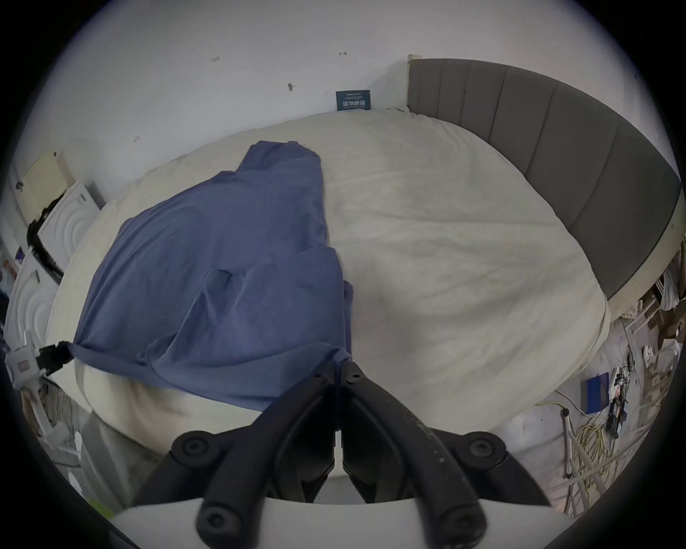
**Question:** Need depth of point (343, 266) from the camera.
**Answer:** Measured from the camera, point (343, 266) is 24.1 cm away.

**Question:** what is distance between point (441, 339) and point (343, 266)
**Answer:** The actual distance between point (441, 339) and point (343, 266) is close to 13.8 cm.

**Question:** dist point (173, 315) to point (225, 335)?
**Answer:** The actual distance between point (173, 315) and point (225, 335) is close to 10.9 cm.

